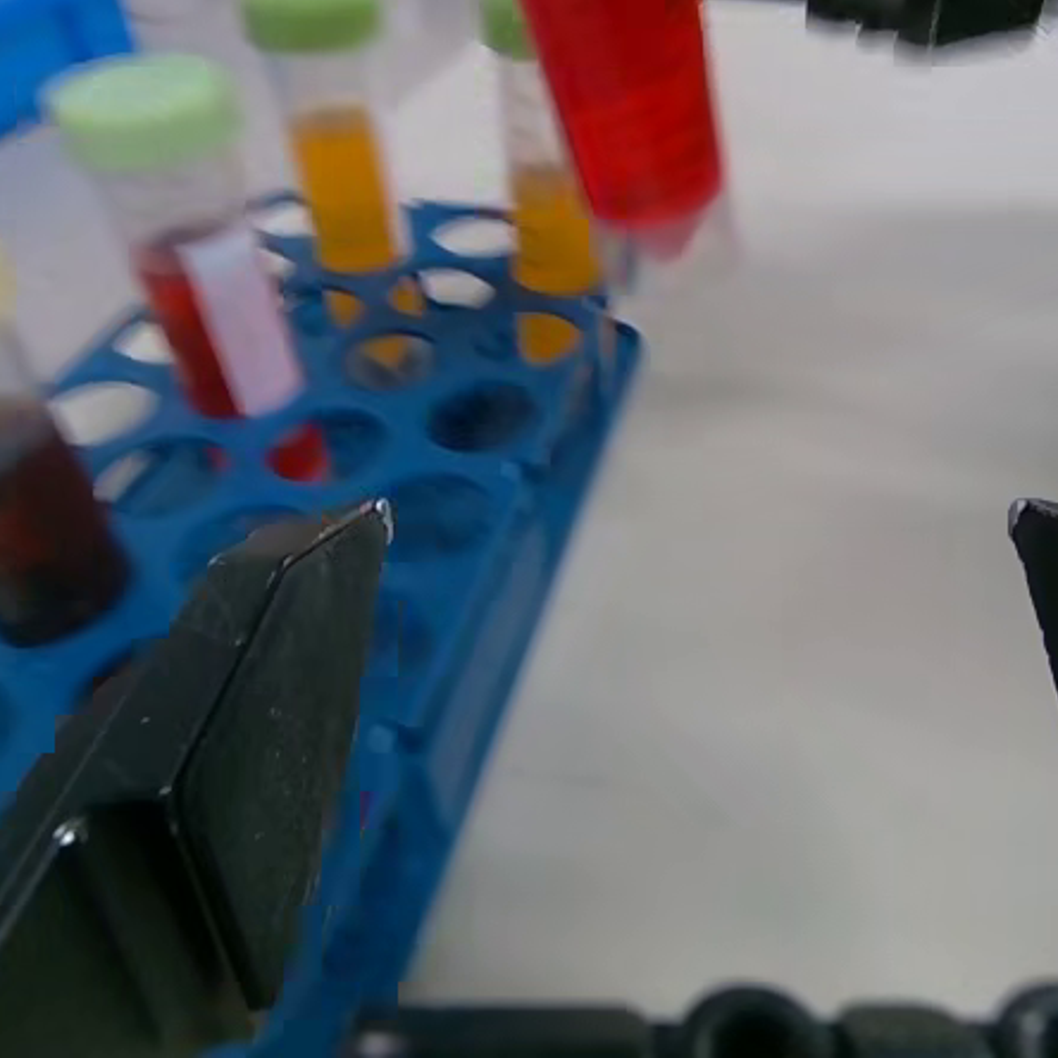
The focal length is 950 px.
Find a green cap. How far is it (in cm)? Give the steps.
Position in the image: (310, 8)
Edge pixels: (241, 9), (380, 9)
Size in pixels = 380 − 241 = 139 px
True size ≈ 3.4 cm
Depth = focal length × true size / size in pixels = 950 × 3.4 / 139 = 23.2 cm
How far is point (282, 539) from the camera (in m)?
0.082
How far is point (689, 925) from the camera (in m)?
0.179
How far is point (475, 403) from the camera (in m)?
0.237
